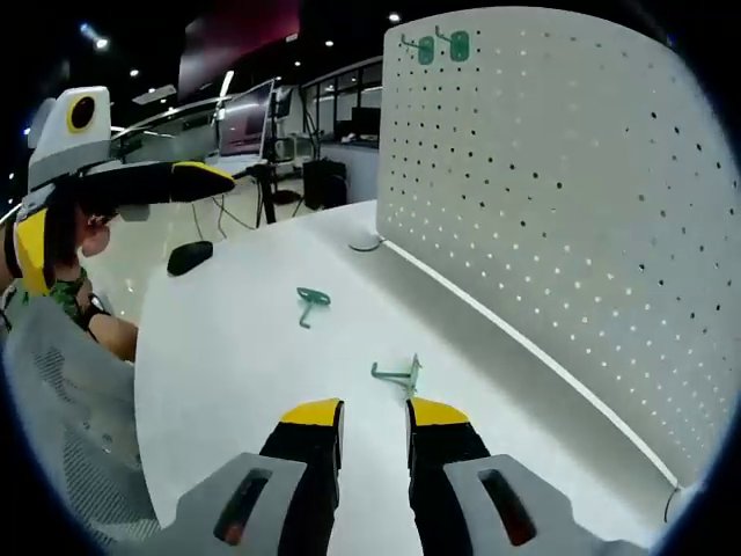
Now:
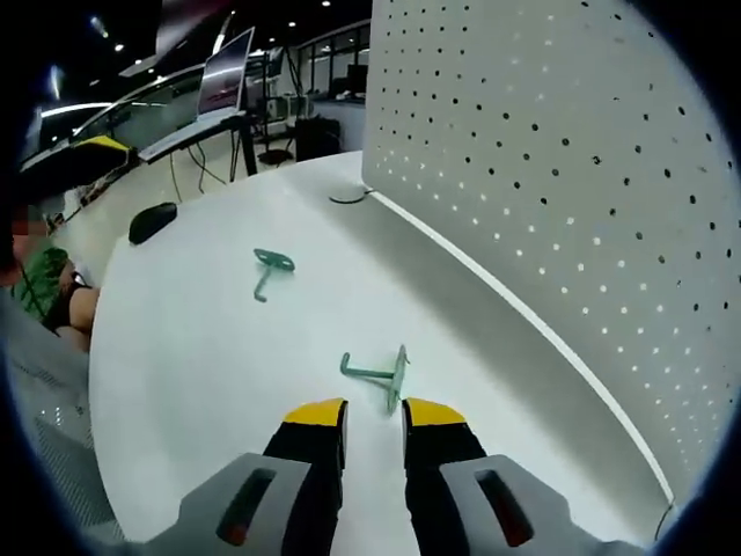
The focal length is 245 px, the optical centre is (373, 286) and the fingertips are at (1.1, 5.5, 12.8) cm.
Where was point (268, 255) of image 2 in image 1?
[308, 292]
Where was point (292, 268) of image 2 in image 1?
[328, 302]
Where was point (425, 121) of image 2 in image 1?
[434, 171]
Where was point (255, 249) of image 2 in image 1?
[297, 288]
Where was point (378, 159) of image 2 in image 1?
[390, 208]
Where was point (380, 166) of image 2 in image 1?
[392, 215]
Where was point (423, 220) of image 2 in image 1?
[431, 265]
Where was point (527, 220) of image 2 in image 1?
[525, 272]
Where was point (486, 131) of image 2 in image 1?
[492, 181]
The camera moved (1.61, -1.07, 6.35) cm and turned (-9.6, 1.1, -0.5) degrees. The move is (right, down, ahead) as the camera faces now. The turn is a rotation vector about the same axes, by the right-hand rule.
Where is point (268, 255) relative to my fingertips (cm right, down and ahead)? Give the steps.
Match in image 1: (308, 292)
Lens distortion: too large to triangulate
Depth ≈ 20.7 cm
Right of the camera ≈ -9.6 cm
Down from the camera ≈ -2.8 cm
Offset = (right, down, depth) - fingertips = (-9.6, -2.8, 20.7) - (1.1, 5.5, 12.8) = (-10.7, -8.3, 7.9) cm
Between the fingers? no
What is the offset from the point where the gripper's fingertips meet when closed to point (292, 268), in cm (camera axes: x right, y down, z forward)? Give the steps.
Match in image 1: (328, 302)
Lens distortion: too large to triangulate
Depth ≈ 21.3 cm
Right of the camera ≈ -7.4 cm
Down from the camera ≈ -1.6 cm
Offset = (right, down, depth) - fingertips = (-7.4, -1.6, 21.3) - (1.1, 5.5, 12.8) = (-8.5, -7.1, 8.5) cm
Between the fingers? no
